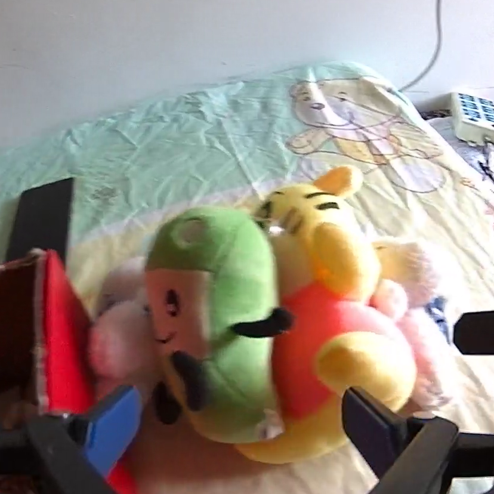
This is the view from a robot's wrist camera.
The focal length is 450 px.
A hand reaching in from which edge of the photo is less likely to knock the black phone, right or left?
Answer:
Right
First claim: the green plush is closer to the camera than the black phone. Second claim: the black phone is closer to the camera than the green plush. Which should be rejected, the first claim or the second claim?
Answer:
The second claim
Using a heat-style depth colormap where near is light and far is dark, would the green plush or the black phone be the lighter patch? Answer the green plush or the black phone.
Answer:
The green plush
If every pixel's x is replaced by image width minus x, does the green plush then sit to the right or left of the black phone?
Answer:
Left
